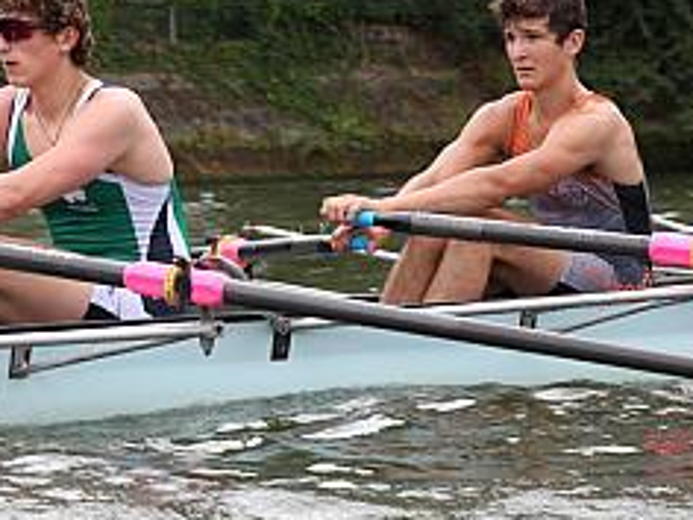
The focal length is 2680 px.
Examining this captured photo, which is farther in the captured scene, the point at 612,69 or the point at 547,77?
the point at 612,69

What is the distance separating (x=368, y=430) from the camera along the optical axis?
1027 centimetres

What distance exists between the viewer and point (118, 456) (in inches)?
379

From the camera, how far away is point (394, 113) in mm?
32767

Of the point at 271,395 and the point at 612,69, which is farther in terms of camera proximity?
the point at 612,69

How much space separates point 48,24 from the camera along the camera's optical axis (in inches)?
380

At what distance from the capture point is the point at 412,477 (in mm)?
9289

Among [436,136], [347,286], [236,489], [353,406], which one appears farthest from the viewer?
[436,136]

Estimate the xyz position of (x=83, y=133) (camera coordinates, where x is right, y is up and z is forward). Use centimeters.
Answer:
(-96, 46, 978)

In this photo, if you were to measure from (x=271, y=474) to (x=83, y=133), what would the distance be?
146 centimetres

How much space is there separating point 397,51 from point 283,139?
127 inches

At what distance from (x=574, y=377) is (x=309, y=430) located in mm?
1823

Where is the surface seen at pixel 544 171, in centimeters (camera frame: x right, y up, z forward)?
(83, 37, 1124)

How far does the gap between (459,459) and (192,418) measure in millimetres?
1160

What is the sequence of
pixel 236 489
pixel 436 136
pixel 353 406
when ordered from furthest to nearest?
pixel 436 136 > pixel 353 406 > pixel 236 489

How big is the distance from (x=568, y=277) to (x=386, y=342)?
99cm

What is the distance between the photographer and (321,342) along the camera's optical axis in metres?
10.8

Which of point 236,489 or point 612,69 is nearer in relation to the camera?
point 236,489

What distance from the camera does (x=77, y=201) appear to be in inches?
396

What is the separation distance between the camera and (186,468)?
9.44m

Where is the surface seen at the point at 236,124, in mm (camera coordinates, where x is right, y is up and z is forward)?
(-1287, 1579, 31357)

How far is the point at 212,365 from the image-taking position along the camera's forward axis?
10374mm

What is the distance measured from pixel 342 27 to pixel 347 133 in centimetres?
234
